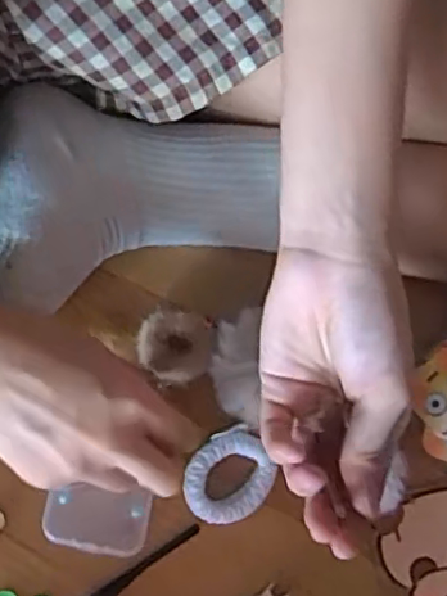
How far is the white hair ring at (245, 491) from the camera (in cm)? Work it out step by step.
Endpoints: (186, 504), (267, 453)
Real size ≈ 5.2 cm
Size in the image = √((267 - 186)² + (504 - 453)²) = 96 px
Focal length ≈ 720 px
Depth = focal length × real size / size in the image = 720 × 5.2 / 96 = 39.0 cm
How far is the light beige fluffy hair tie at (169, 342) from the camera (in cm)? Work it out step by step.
Endpoints: (174, 308), (174, 386)
Real size ≈ 4.6 cm
Size in the image = 386 - 308 = 78 px
Depth = focal length × real size / size in the image = 720 × 4.6 / 78 = 42.5 cm
